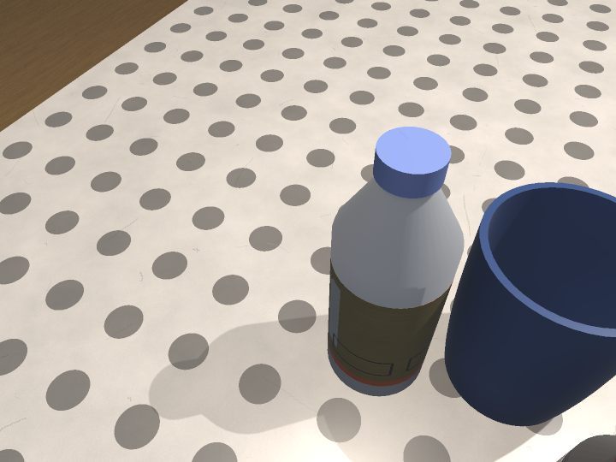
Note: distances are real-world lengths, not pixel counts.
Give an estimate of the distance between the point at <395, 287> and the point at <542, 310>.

0.06 metres.

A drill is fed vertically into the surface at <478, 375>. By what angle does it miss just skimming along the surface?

4 degrees.

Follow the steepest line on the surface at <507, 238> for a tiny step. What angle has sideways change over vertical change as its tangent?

1 degree.

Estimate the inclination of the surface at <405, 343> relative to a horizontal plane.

90 degrees.

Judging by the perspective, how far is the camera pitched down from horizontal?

49 degrees.

